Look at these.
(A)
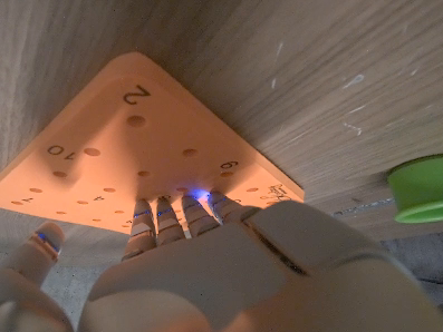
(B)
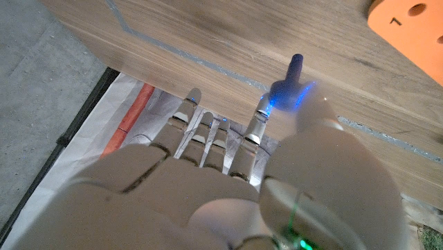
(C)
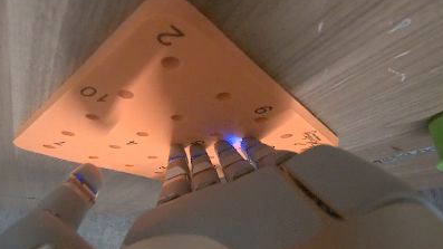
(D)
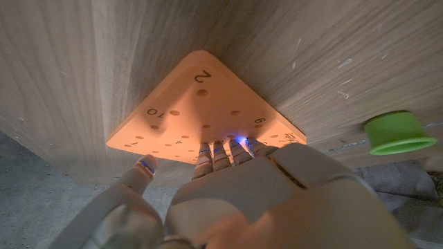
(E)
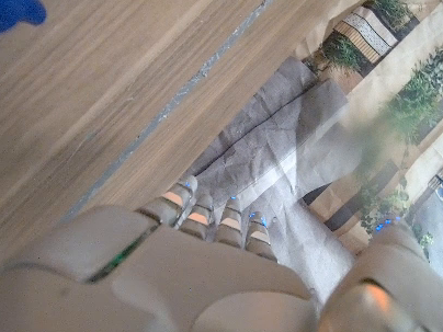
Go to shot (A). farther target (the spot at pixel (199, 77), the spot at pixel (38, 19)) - The spot at pixel (199, 77)
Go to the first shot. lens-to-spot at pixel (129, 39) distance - 77 mm
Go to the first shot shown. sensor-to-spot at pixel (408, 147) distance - 160 mm
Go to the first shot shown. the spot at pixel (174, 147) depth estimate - 110 mm
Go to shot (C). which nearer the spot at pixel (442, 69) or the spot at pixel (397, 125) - The spot at pixel (442, 69)
